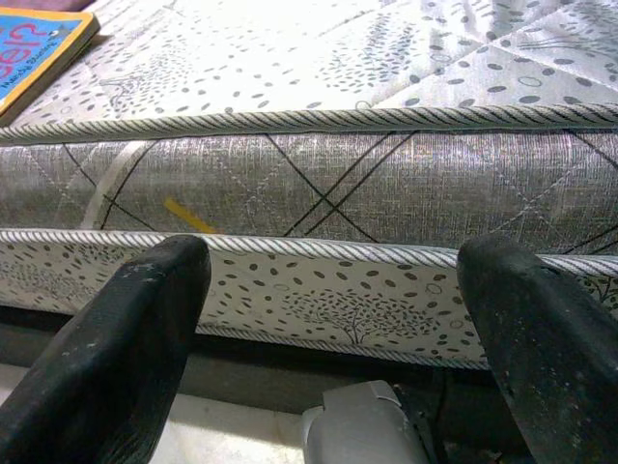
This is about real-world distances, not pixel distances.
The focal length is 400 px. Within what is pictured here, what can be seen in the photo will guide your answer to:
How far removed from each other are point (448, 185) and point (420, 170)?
0.015 meters

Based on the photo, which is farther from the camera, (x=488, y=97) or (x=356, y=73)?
(x=356, y=73)

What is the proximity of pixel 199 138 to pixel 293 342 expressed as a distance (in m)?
0.199

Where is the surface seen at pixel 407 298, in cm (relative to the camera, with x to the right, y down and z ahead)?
(6.0, 4.0, 24.6)

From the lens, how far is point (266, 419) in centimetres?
49.2

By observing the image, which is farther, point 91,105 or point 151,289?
point 91,105

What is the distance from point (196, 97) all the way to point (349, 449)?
0.770ft

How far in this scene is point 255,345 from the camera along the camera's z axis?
375mm

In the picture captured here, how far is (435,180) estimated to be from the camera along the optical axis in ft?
0.620

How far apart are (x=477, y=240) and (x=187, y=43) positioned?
1.050ft

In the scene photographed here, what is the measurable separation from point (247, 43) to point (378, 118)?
160 millimetres

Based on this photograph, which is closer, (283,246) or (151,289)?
(151,289)

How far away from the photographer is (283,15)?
12.65 inches

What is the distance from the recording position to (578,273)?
0.628ft

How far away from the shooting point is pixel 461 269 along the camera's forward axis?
97mm

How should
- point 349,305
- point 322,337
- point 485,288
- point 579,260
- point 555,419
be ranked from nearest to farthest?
point 555,419, point 485,288, point 579,260, point 349,305, point 322,337

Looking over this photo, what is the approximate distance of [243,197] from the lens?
224 millimetres

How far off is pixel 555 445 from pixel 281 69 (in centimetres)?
24.9

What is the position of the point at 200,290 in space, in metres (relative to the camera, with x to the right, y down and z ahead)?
(-0.027, 0.013, 0.094)

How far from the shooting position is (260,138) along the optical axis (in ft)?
0.704

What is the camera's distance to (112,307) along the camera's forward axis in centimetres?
6.3

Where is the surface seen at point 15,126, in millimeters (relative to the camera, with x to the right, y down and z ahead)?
(-207, -76, 270)

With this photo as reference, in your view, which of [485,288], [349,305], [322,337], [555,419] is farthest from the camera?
[322,337]
